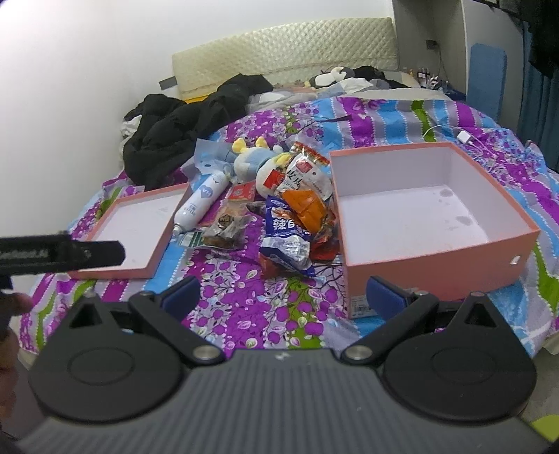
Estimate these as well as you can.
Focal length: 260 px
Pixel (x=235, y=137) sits 804mm from the camera.
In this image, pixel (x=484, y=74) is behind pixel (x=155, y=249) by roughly 654mm.
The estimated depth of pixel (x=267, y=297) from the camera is 423mm.
